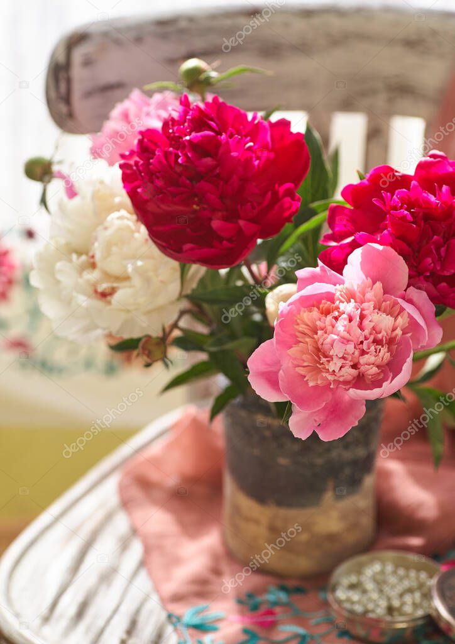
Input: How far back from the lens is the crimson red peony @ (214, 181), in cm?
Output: 70.4 cm
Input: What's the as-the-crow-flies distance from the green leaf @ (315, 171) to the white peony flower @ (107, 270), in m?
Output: 0.199 m
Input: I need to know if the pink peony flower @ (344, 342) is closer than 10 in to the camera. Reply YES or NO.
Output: NO
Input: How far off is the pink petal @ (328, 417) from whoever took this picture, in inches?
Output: 26.2 in
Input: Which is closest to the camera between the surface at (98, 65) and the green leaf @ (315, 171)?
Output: the green leaf @ (315, 171)
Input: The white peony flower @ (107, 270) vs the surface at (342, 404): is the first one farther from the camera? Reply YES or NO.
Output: YES
